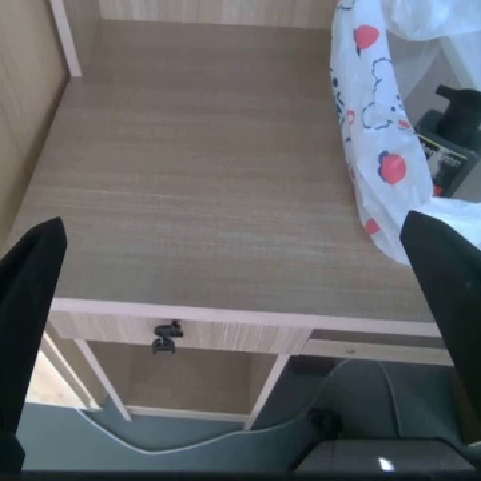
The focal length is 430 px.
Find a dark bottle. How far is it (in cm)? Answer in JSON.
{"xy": [456, 144], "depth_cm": 37.8}
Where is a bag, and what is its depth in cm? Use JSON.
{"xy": [412, 46], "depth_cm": 46.2}
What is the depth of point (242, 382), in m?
0.94
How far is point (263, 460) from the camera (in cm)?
94.2
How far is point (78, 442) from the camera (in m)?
0.97
